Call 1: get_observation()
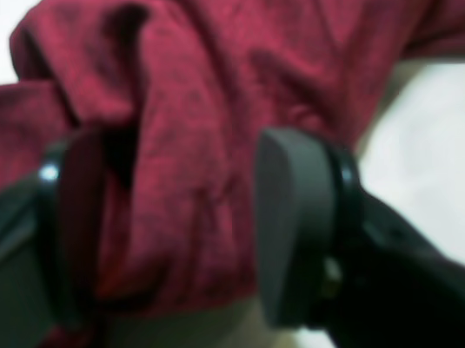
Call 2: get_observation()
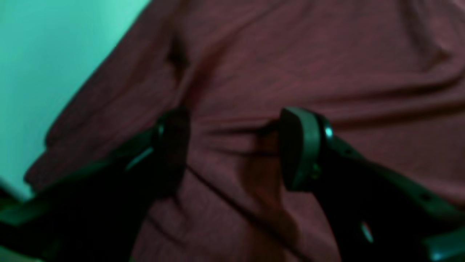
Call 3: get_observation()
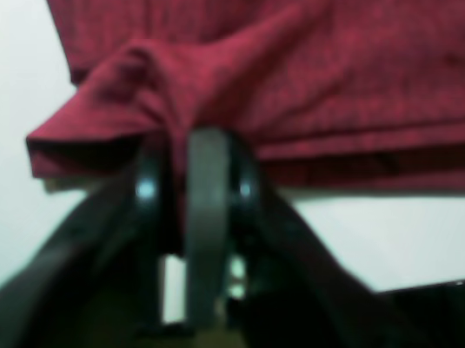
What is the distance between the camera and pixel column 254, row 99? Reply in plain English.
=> Close to 5.4 in.
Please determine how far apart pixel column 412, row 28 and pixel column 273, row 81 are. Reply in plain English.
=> Around 1.6 in.
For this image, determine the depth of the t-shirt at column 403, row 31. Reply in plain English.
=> Depth: 5.5 in.
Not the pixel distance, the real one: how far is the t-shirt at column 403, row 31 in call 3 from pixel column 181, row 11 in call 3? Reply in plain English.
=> approx 2.5 in
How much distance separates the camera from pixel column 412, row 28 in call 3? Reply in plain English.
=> Approximately 5.5 in.
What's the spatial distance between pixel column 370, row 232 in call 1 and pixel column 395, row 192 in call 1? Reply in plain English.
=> It comes to 4.0 in.
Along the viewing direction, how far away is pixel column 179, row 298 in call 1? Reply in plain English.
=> Approximately 4.8 in.
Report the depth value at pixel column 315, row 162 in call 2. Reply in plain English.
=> It's roughly 3.2 in from the lens.
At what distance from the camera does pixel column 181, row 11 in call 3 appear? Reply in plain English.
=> Somewhere near 5.6 in.
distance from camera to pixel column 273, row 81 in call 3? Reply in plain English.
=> Somewhere near 5.4 in.
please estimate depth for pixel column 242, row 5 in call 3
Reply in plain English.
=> The camera is 5.6 in from pixel column 242, row 5 in call 3.
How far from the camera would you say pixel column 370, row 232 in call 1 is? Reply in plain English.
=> Close to 3.3 in.
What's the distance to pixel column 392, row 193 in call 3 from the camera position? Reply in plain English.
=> It's roughly 6.2 in from the lens.
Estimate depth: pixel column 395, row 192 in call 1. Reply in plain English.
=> Close to 7.1 in.
